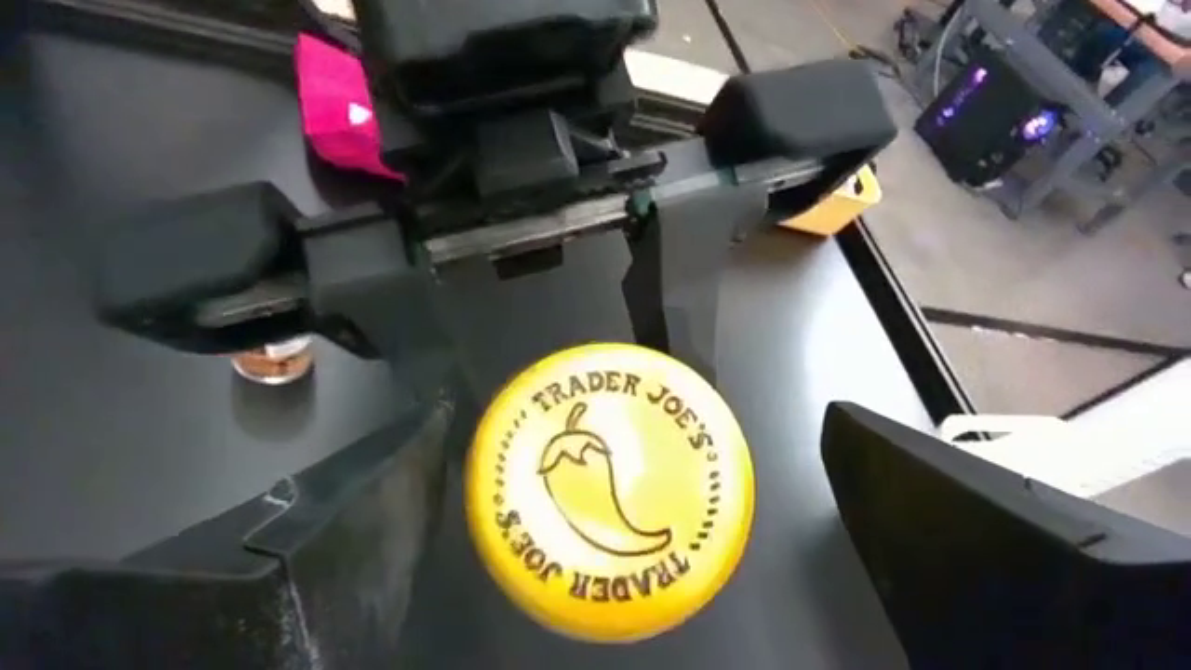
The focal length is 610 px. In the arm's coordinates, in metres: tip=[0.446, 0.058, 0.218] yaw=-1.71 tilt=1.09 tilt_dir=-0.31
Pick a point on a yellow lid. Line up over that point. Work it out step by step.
Yellow lid: pixel (609, 466)
Going straight down, the gripper lands at: (650, 434)
Gap right in the picture ~ -0.012 m
Gap up in the picture ~ -0.014 m
Picture right, in the arm's axes = (cos(yaw), sin(yaw)) = (cos(-1.71), sin(-1.71)) = (-0.139, -0.990)
Picture up, in the arm's axes = (-sin(yaw), cos(yaw)) = (0.990, -0.139)
Move = gap right * picture right + gap up * picture up = -0.012 * (-0.139, -0.990) + (-0.014) * (0.990, -0.139) = (-0.012, 0.014) m
New position = tip + move = (0.446, 0.058) + (-0.012, 0.014) = (0.434, 0.072) m
Distance to move = sqrt((-0.012)**2 + 0.014**2) = 0.018 m
Lined up to begin with (within 0.02 m)? 0.018 < 0.02, so yes
